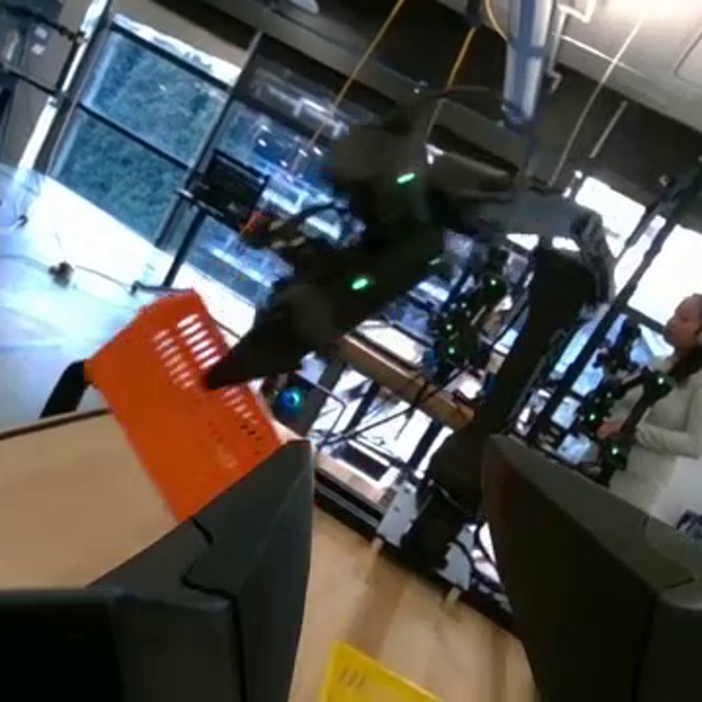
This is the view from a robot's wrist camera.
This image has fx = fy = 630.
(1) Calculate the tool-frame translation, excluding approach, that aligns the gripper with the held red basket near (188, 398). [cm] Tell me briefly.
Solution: It's 12.4 centimetres left and 13.3 centimetres down.
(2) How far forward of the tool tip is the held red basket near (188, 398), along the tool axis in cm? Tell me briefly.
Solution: 33.3 centimetres or so.
